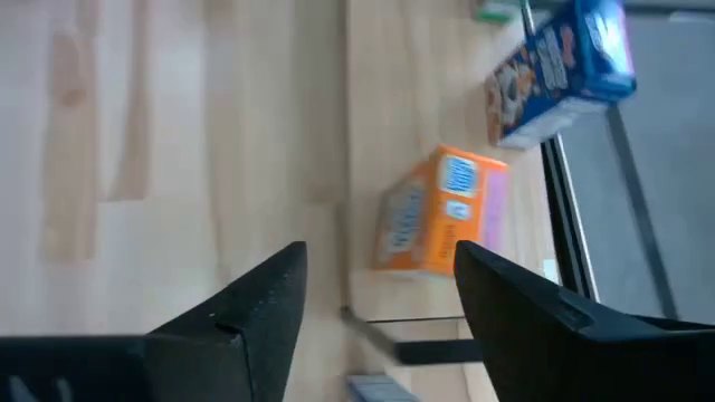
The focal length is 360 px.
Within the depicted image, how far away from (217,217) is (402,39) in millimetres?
249

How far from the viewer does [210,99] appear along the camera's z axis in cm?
35.8

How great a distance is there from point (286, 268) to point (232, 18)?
1.235 ft

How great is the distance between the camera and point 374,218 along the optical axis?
1.055 feet

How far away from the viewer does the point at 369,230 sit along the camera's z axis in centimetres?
31.9

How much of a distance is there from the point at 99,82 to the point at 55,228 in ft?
0.457

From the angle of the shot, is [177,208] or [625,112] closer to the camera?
[177,208]

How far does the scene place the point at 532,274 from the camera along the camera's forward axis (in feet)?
0.273

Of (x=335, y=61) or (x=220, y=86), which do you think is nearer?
(x=220, y=86)

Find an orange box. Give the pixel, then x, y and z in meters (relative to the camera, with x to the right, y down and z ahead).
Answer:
(439, 212), at (0.046, 0.008, 0.201)

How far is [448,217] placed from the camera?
0.200 metres

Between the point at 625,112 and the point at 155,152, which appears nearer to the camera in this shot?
the point at 155,152

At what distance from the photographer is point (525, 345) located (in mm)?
73

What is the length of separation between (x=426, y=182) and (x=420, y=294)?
0.430ft

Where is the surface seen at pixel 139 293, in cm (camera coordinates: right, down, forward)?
(-18.6, 8.1, 31.2)

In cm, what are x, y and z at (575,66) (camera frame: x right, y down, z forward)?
(15.4, -9.2, 25.5)

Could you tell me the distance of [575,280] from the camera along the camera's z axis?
379 mm

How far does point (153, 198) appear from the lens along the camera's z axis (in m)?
0.329
